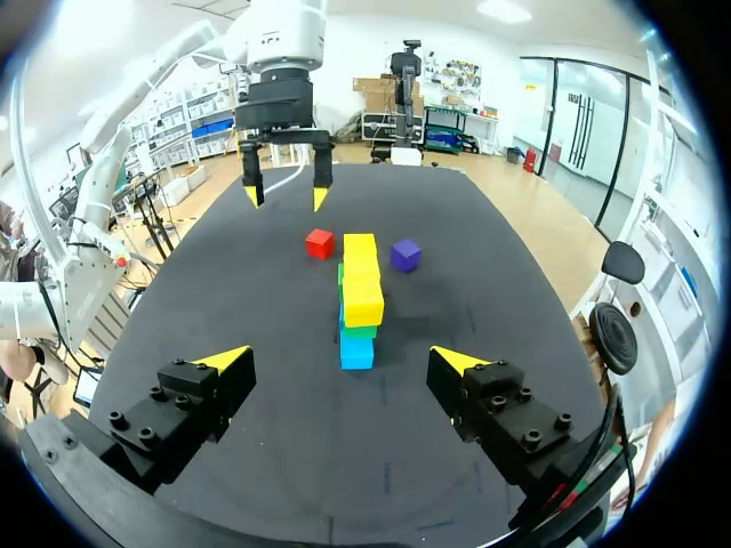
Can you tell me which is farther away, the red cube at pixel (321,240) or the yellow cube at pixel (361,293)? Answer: The red cube
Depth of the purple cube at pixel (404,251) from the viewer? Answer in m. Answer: 0.320 meters
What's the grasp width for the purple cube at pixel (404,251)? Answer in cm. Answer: 4.3 centimeters
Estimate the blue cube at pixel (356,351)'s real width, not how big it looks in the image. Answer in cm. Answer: 2.9 centimeters
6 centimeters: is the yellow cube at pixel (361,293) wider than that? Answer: No
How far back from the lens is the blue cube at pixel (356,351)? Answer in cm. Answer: 21.3 centimeters
